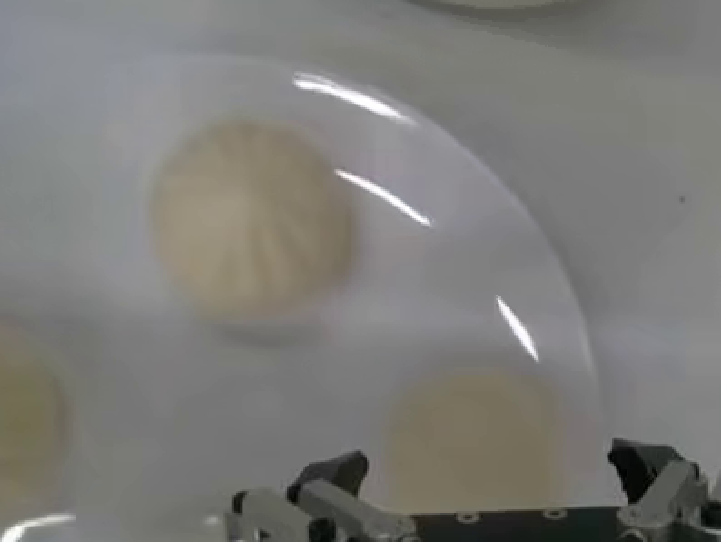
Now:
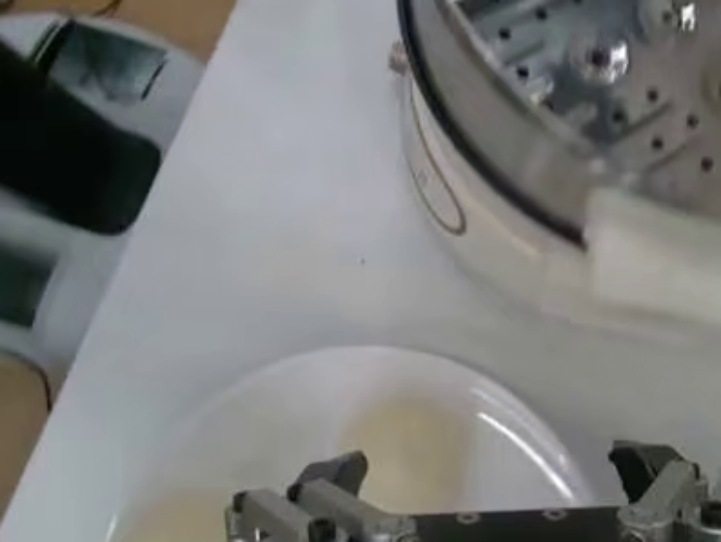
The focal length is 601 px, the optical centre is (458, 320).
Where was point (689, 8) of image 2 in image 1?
out of view
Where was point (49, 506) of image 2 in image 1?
out of view
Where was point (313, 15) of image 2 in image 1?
out of view
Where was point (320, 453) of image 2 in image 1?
[152, 235]
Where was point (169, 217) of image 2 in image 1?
out of view
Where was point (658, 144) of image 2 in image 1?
out of view
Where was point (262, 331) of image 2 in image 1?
[20, 71]
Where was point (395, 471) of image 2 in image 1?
[273, 247]
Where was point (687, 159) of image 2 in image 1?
out of view
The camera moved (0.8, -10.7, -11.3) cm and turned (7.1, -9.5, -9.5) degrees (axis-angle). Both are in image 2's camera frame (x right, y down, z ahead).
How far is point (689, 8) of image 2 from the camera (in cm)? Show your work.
Match in image 1: out of view, so can't triangulate
Depth ~ 32.6 cm
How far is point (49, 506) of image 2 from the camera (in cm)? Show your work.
Match in image 1: out of view, so can't triangulate
Depth ~ 36.2 cm
